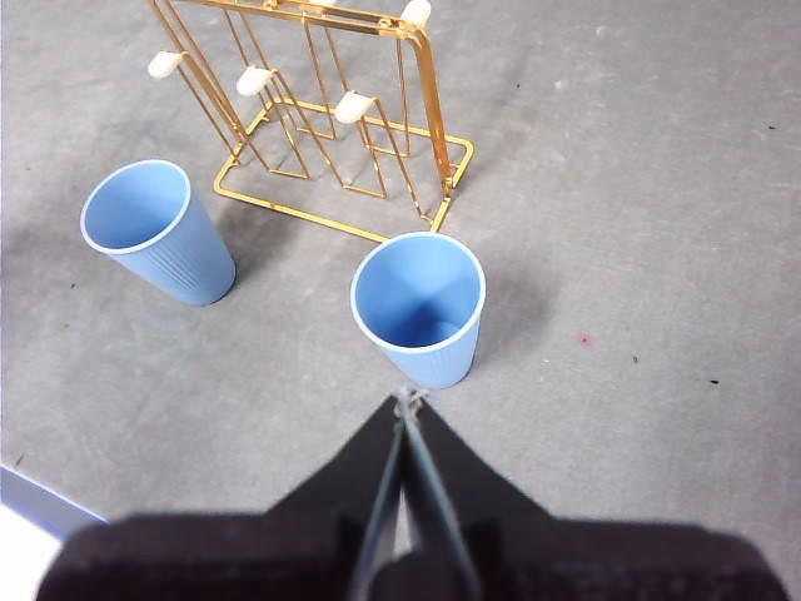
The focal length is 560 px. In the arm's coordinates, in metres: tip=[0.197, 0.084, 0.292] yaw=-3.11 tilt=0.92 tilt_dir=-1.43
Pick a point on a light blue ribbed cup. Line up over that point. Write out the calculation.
Light blue ribbed cup: pixel (143, 215)
Going straight down, the gripper lands at: (464, 571)
Gap right in the picture ≈ -0.247 m
Gap up in the picture ≈ 0.255 m
Picture right, in the arm's axes = (cos(yaw), sin(yaw)) = (cos(-3.11), sin(-3.11)) = (-1.000, -0.032)
Picture up, in the arm's axes = (-sin(yaw), cos(yaw)) = (0.032, -1.000)
Move = gap right × picture right + gap up × picture up = -0.247 × (-1.000, -0.032) + 0.255 × (0.032, -1.000) = (0.255, -0.247) m
Goal = tip + move = (0.197, 0.084) + (0.255, -0.247) = (0.452, -0.163) m
Distance to move = √(0.255² + (-0.247)²) = 0.355 m
Lined up already (within 0.02 m)? 0.355 ≥ 0.02, so no
